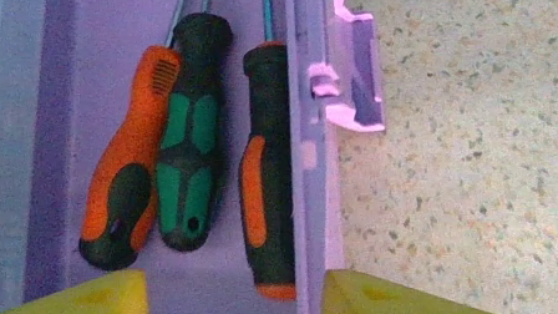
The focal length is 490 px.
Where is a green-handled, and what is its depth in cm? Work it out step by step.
Pixel: (191, 152)
Endpoints: (183, 251), (201, 14)
Apparent span = sqrt((201 - 183)**2 + (251 - 14)**2) = 238 px
Physical span ~ 10.0 cm
Depth = focal length * physical span / apparent span = 490 * 10.0 / 238 = 20.6 cm
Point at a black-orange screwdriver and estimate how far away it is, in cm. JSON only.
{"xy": [265, 167], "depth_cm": 18.0}
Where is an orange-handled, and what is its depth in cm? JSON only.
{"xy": [121, 196], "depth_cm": 20.4}
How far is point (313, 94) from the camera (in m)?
0.141
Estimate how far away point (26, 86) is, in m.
0.167
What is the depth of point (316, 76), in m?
0.141
